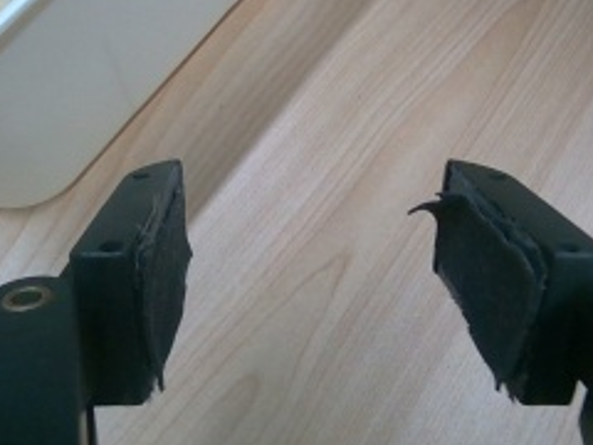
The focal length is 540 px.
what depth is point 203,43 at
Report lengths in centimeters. 20.7cm
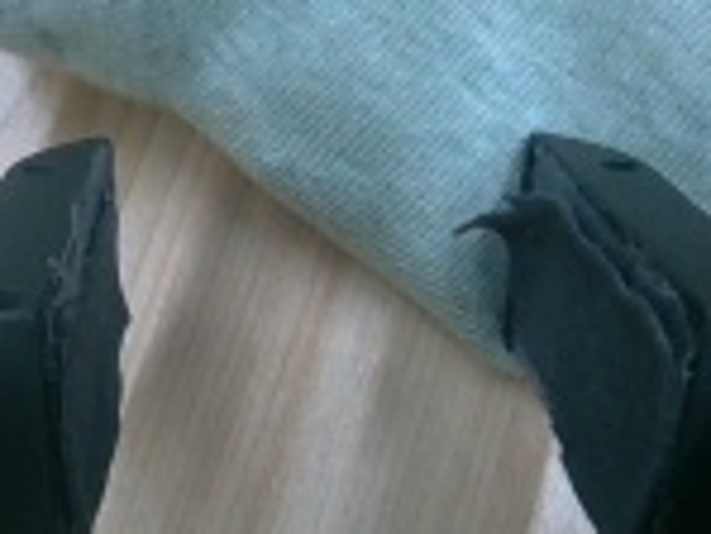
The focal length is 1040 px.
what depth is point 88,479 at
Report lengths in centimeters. 8.0cm
